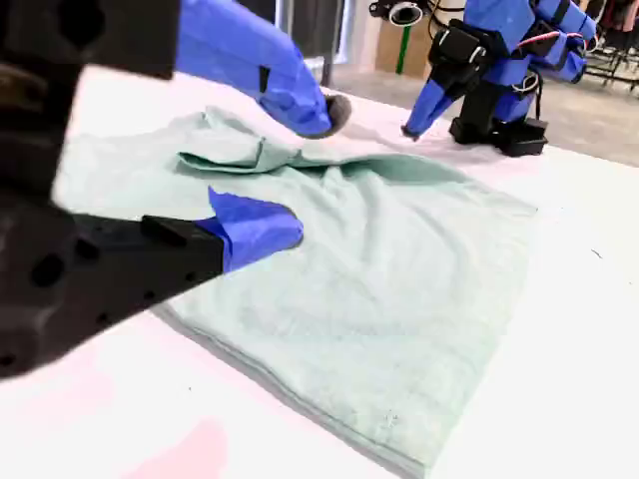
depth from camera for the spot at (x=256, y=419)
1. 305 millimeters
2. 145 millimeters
2.
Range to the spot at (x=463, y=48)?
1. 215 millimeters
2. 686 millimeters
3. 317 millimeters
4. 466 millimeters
3.
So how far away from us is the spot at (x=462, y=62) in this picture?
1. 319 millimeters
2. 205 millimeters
1.
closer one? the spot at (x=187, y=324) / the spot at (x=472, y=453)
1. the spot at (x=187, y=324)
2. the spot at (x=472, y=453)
2.
